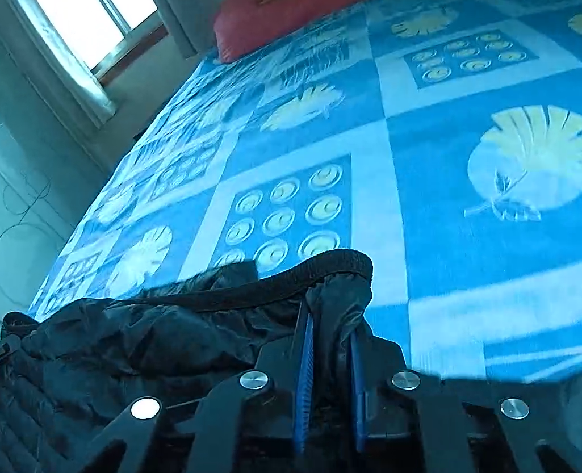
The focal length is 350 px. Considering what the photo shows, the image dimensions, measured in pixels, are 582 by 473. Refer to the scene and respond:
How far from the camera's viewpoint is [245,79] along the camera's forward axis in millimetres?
840

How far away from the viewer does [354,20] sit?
0.733 m

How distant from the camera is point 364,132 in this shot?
369 mm

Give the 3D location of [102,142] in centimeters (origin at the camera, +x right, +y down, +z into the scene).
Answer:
(-137.1, -64.9, 218.6)

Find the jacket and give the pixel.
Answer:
(133, 348)

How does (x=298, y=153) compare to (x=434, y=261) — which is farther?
(x=298, y=153)

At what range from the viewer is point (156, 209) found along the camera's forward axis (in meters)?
0.554

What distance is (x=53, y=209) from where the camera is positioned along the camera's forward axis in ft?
6.377

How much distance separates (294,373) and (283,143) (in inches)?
15.97

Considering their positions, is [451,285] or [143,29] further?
[143,29]

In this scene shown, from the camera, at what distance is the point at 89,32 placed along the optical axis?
5.570ft

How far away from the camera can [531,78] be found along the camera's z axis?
27.8cm

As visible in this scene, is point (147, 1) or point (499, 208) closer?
point (499, 208)

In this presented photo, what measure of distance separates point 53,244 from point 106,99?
97.8cm

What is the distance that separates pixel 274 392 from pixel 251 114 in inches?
23.53

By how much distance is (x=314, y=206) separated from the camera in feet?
1.096

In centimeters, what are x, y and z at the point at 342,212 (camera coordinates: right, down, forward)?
(4.5, -2.1, 30.9)

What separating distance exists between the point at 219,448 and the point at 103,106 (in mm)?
2294
